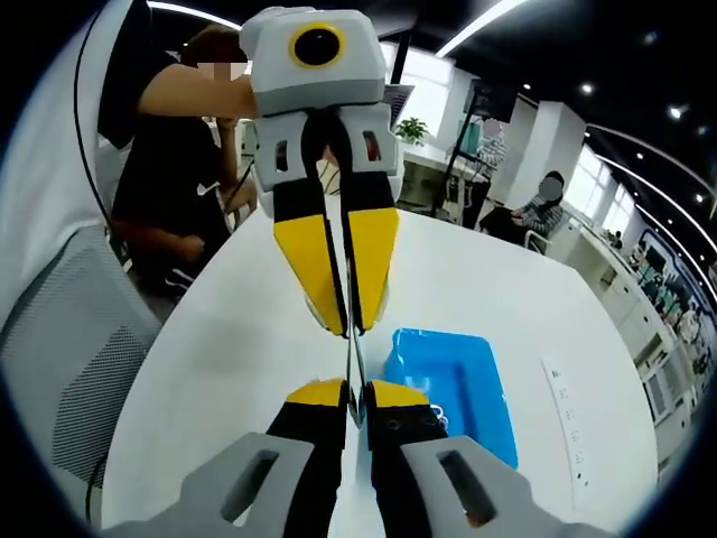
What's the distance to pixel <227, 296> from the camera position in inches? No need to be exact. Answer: 11 inches
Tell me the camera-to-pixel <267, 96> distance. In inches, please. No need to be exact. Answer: 4 inches
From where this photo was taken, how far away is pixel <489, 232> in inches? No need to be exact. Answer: 70 inches
